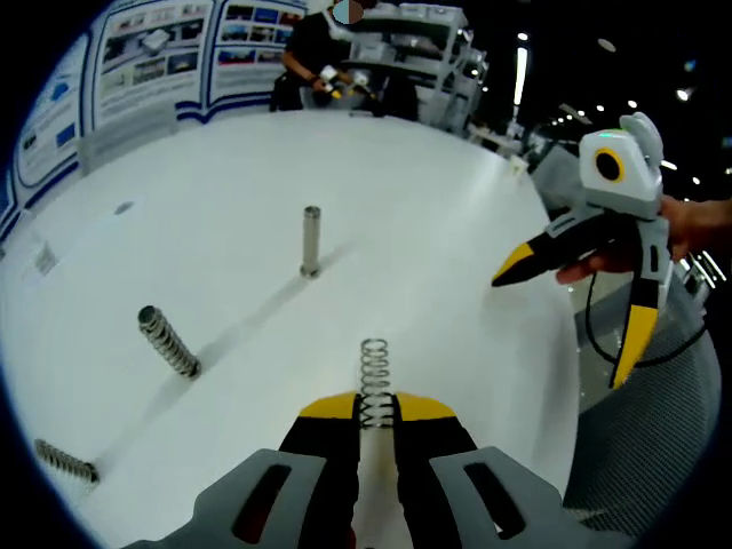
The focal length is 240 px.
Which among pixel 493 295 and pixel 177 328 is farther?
pixel 493 295

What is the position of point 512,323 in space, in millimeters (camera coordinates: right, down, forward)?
(134, 40, 198)

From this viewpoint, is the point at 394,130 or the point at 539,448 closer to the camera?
the point at 539,448

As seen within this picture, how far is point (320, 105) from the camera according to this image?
3.739 feet

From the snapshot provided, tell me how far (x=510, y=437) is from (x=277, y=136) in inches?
27.24

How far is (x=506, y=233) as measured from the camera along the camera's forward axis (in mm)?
336

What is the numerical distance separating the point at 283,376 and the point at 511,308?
21.1 centimetres

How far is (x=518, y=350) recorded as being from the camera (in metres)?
0.17

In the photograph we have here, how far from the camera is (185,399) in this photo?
0.326 feet

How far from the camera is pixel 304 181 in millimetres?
320

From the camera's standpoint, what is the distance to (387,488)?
3.62 inches

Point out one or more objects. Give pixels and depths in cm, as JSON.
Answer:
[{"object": "small spring", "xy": [374, 370], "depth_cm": 14.5}, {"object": "bare metal pin", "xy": [309, 239], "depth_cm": 16.7}]

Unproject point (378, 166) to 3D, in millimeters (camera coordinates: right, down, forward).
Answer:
(15, -217, 427)

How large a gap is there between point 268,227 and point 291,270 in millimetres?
70

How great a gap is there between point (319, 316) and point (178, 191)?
302 mm

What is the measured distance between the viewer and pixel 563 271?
0.562ft

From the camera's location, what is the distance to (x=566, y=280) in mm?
169

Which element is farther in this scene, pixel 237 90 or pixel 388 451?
pixel 237 90
